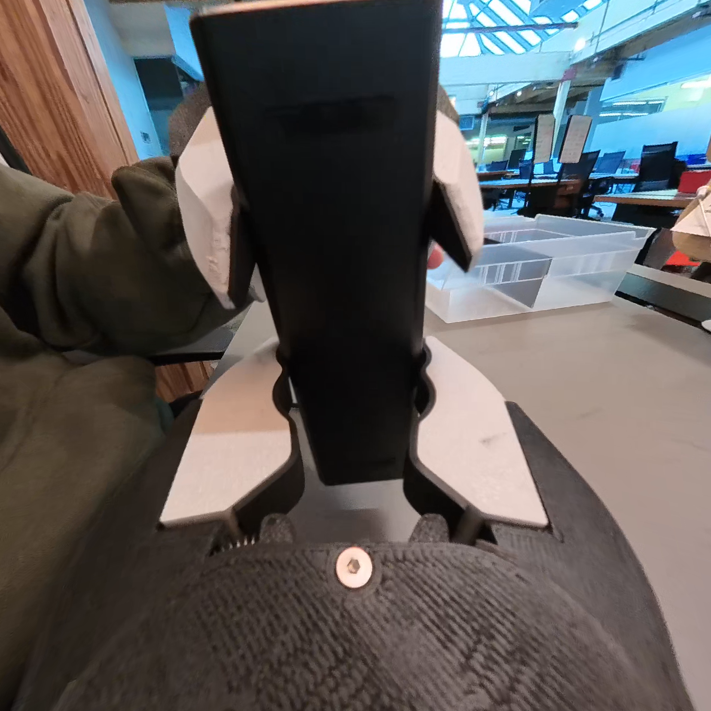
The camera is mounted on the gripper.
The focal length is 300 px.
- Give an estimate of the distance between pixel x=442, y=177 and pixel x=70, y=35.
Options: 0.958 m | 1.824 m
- 0.958 m
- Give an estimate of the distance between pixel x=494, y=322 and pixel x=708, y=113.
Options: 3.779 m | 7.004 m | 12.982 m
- 7.004 m
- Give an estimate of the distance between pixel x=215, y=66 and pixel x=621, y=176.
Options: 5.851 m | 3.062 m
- 5.851 m
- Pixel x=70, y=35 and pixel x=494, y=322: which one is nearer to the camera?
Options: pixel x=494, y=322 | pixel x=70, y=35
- pixel x=494, y=322
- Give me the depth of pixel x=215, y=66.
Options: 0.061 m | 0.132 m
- 0.061 m
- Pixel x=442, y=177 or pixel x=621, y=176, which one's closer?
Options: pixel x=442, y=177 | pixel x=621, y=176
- pixel x=442, y=177
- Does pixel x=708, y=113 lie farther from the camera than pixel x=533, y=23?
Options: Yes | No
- No
